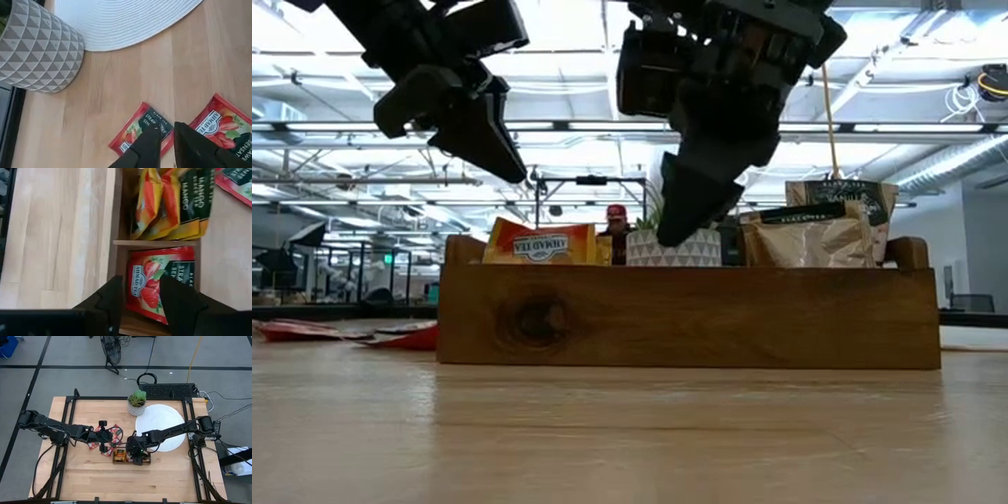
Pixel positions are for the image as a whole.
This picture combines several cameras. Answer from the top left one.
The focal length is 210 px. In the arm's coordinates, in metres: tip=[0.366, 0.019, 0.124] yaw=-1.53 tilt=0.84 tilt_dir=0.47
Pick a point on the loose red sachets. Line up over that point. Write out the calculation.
Loose red sachets: pixel (229, 130)
Spot straight below the gripper: (207, 152)
Offset right in the image ≈ 0.026 m
Offset up in the image ≈ 0.020 m
Image right, in the arm's axes = (cos(yaw), sin(yaw)) = (cos(-1.53), sin(-1.53)) = (0.041, -0.999)
Image up, in the arm's axes = (-sin(yaw), cos(yaw)) = (0.999, 0.041)
Move = offset right × image right + offset up × image up = 0.026 × (0.041, -0.999) + 0.020 × (0.999, 0.041) = (0.021, -0.025) m
Target = tip + move = (0.366, 0.019) + (0.021, -0.025) = (0.387, -0.006) m
Distance to move = √(0.021² + (-0.025)²) = 0.033 m
Lined up before the move (within 0.02 m)? 0.033 ≥ 0.02, so no
